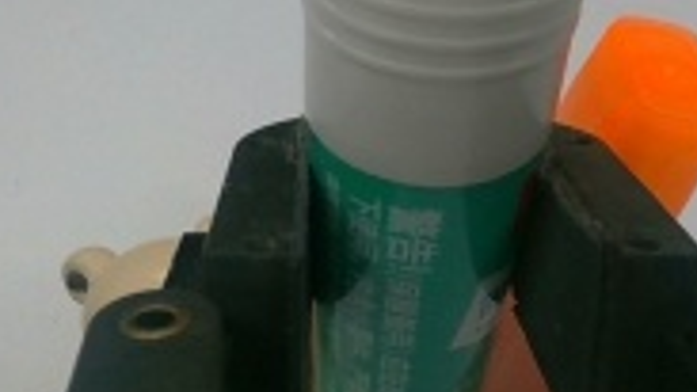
How much is the distance from the orange marker near 645,104 to the green glue stick near 436,157? Tell me briefly.
Answer:
From the orange marker near 645,104 to the green glue stick near 436,157 it is 3.8 centimetres.
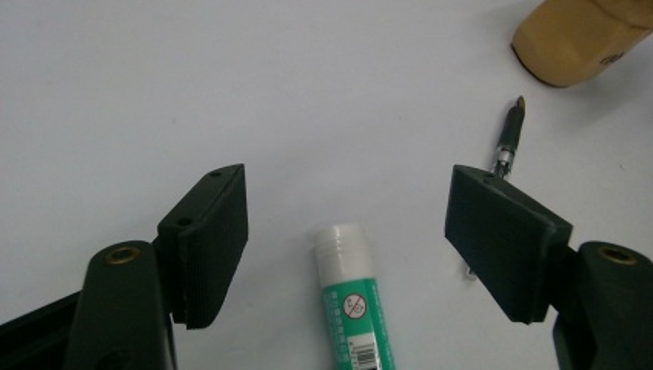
How much is the distance from the black pen near 509,139 to the green-and-white glue stick near 354,301? Tell me briefly.
Answer:
From the black pen near 509,139 to the green-and-white glue stick near 354,301 it is 15.6 centimetres.
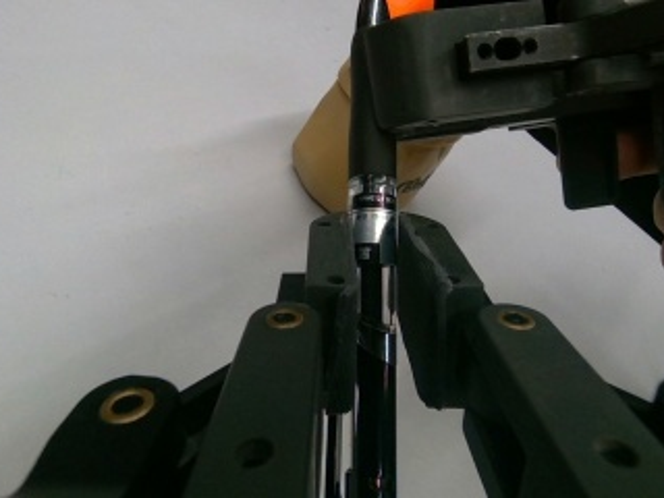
How much is the distance from the spot at 57,268 to the spot at 449,52? Tell me briefly.
Answer:
From the spot at 57,268 to the spot at 449,52 it is 15.9 centimetres.
